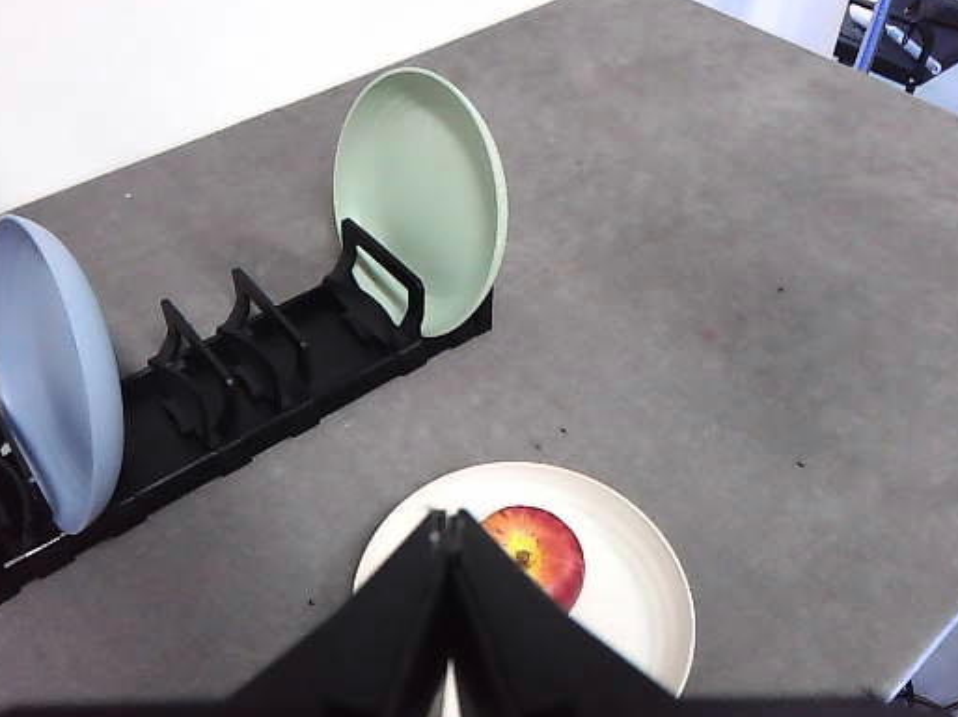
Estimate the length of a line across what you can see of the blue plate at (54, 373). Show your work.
Real size ≈ 18.3 cm
Opposite edges: (10, 214), (96, 515)
Size in pixels = √((96 − 10)² + (515 − 214)²) = 313 px
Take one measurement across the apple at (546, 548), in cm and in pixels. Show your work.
Real size ≈ 6.8 cm
Opposite edges: (506, 508), (581, 583)
Size in pixels = √((581 − 506)² + (583 − 508)²) = 106 px
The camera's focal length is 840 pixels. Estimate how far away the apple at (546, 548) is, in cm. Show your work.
Distance = focal length × real size ÷ size in pixels = 840 × 6.8 ÷ 106 = 53.9 cm
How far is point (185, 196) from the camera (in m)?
0.823
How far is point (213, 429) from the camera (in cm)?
59.3
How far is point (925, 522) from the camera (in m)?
0.562
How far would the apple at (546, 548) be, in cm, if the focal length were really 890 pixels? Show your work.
Distance = focal length × real size ÷ size in pixels = 890 × 6.8 ÷ 106 = 57.1 cm
